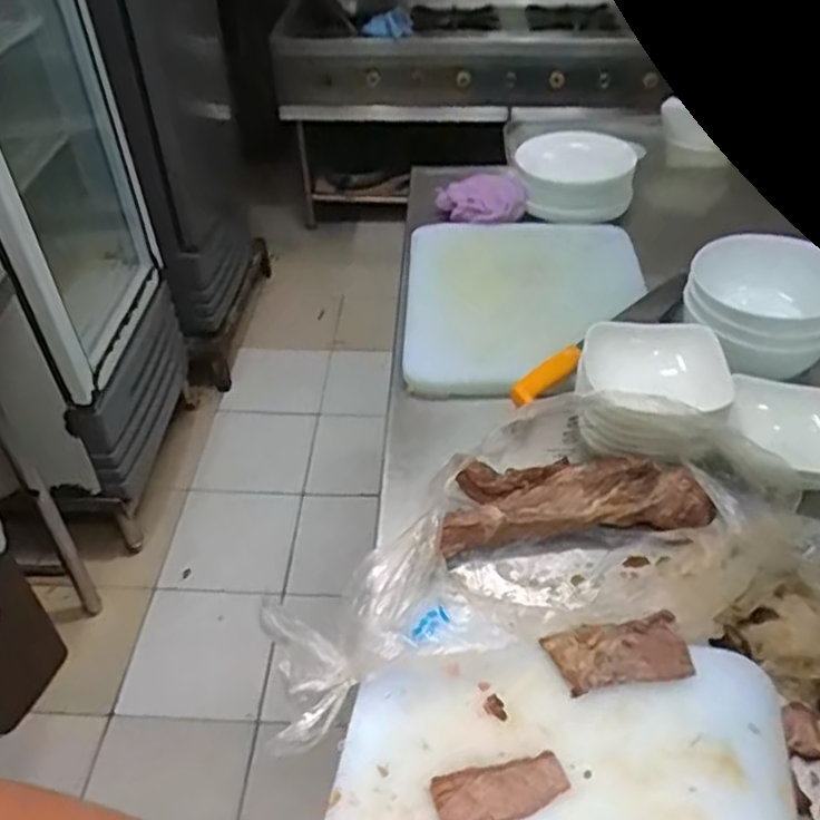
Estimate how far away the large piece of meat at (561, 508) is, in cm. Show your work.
Edges: (440, 531), (709, 496)
Real size ≈ 28.0 cm
Size in the image = √((709 - 440)² + (531 - 496)²) = 271 px
Focal length ≈ 740 px
Distance = focal length · real size / size in the image = 740 · 28.0 / 271 = 76.5 cm
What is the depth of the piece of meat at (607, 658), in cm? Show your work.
Edges: (556, 667), (685, 642)
Real size ≈ 11.3 cm
Size in the image = √((685 - 556)² + (667 - 642)²) = 131 px
Distance = focal length · real size / size in the image = 740 · 11.3 / 131 = 63.8 cm
